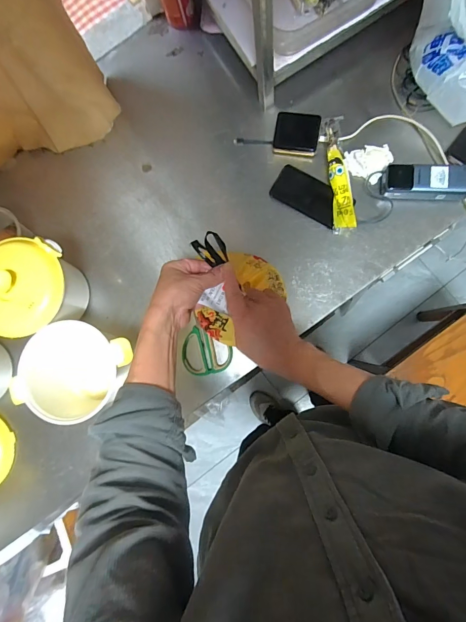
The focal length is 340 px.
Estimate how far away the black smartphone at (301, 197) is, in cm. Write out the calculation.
Edges: (269, 190), (333, 224)
True size across the view ≈ 14.4 cm
Apparent size = √((333 − 269)² + (224 − 190)²) = 72 px
Depth = focal length × true size / apparent size = 340 × 14.4 / 72 = 68.0 cm
